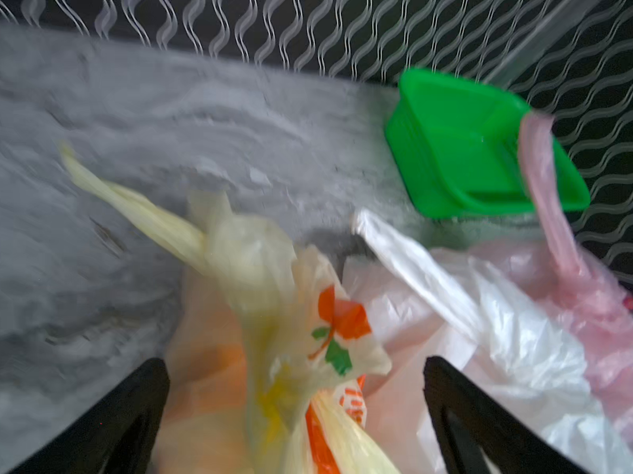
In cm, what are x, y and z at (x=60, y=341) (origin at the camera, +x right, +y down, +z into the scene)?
(-22.1, 8.5, 21.8)

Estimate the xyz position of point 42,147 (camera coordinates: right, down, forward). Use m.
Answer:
(-0.302, -0.093, 0.268)

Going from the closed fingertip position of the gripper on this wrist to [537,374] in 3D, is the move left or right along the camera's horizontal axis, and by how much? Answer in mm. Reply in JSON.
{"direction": "right", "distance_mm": 169}

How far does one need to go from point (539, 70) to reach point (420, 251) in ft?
2.499

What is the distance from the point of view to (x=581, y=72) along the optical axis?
0.602m

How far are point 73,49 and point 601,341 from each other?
2.202ft

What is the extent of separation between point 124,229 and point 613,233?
869 millimetres

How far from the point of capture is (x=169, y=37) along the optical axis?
1.337 feet

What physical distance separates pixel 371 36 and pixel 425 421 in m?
0.593

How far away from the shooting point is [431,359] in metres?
0.099

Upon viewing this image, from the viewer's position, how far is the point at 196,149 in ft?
1.120

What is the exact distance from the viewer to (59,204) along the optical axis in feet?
0.836

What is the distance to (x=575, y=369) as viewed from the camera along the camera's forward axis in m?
0.218

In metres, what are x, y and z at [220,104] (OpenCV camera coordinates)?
(-0.147, -0.191, 0.388)

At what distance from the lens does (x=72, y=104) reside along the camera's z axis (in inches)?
11.76

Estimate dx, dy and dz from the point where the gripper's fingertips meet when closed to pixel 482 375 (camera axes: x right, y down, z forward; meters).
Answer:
(0.135, 0.055, 0.126)

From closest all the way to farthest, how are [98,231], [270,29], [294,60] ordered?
[98,231]
[270,29]
[294,60]

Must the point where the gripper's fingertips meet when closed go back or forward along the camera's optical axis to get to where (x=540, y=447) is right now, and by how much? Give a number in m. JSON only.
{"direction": "back", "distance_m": 0.034}

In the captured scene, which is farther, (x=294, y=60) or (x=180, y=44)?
(x=294, y=60)

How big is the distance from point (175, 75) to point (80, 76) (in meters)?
0.117

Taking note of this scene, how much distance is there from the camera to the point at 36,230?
23.9cm

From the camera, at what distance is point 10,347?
0.204 meters

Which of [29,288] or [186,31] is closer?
[29,288]

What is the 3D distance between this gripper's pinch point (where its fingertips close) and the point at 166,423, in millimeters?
159

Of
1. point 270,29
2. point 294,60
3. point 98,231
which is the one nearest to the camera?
point 98,231

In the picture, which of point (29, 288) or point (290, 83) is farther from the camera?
point (290, 83)

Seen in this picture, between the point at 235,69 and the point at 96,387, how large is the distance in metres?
0.444
